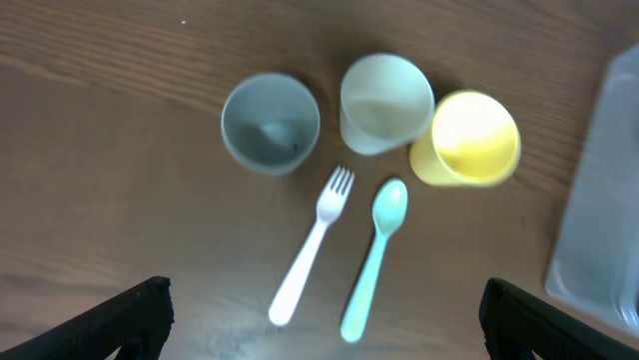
> Is the separation between the fork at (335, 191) and the tool tip below 10 cm?
Options: Yes | No
No
> After a 40 cm push forward along its pointing axis, is the end effector still shy of the spoon?
Options: No | Yes
No
> The spoon sideways from the fingers: how far?
Options: left by 7.1 cm | right by 7.1 cm
right by 7.1 cm
